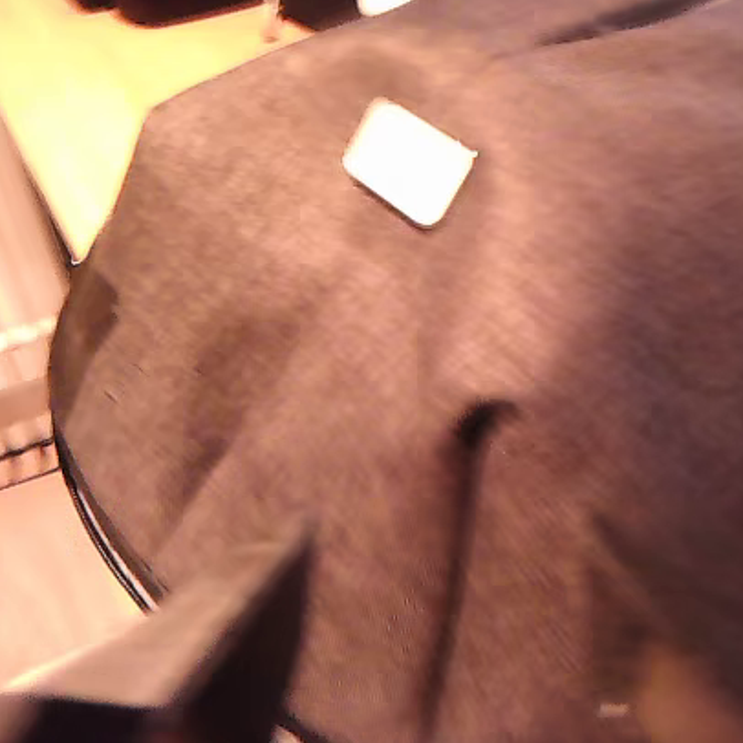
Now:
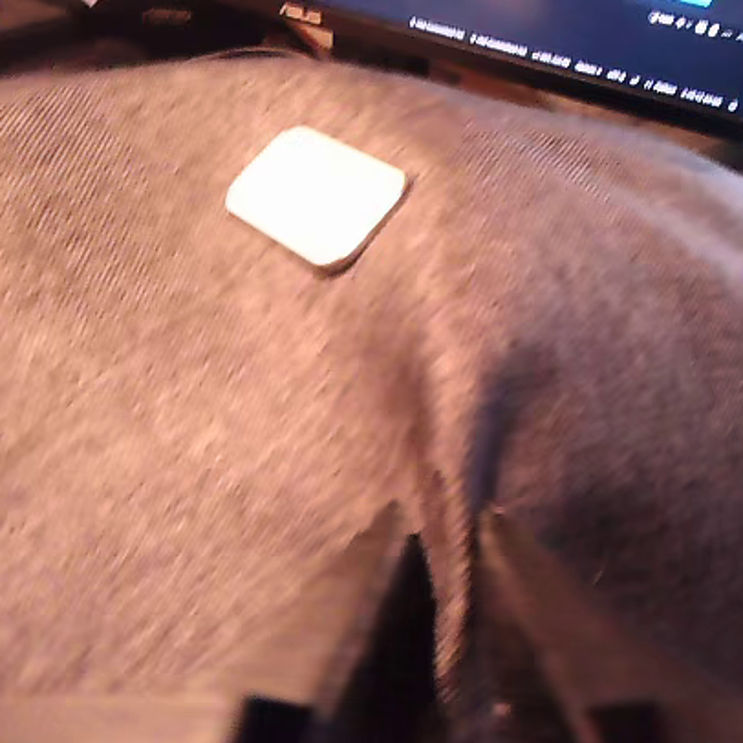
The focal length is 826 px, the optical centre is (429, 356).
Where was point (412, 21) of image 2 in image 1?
out of view
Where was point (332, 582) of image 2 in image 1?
on the gripper
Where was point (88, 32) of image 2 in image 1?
out of view
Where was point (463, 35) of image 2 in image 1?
out of view
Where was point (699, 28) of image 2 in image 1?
out of view
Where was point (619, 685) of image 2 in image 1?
on the gripper
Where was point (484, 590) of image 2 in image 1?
on the gripper
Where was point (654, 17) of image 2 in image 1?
out of view
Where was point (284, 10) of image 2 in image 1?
out of view
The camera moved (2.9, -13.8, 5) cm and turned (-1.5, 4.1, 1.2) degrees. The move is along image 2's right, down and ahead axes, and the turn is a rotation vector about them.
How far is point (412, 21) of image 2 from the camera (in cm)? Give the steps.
Same point in image 1: out of view, so can't triangulate
Depth ≈ 54.3 cm
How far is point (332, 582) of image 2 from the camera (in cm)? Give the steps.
Same point in image 1: it moves with the camera, so can't triangulate
Depth ≈ 10.1 cm
